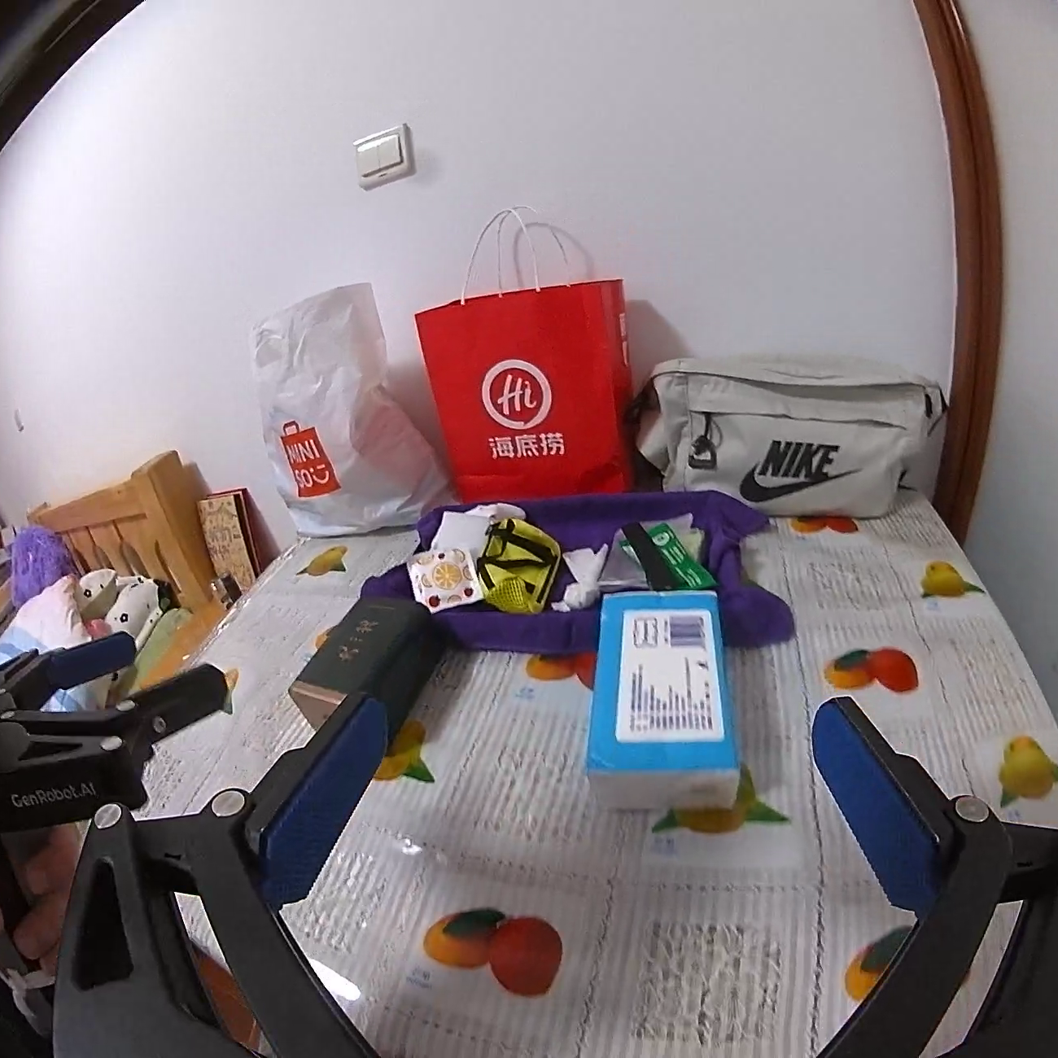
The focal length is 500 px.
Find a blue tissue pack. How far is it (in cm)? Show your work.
Location: (663, 691)
Opposite edges: (591, 700), (732, 700)
Size in pixels = 732 − 591 = 141 px
Actual size ≈ 8.9 cm
Depth = focal length × actual size / size in pixels = 500 × 8.9 / 141 = 31.6 cm
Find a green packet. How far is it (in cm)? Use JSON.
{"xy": [675, 558], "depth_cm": 45.7}
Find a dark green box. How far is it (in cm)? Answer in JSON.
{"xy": [366, 654], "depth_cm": 35.1}
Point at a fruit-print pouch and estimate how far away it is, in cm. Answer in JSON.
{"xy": [445, 575], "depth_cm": 45.0}
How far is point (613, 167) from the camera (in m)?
0.50
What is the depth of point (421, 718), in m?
0.38
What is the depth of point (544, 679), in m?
0.40
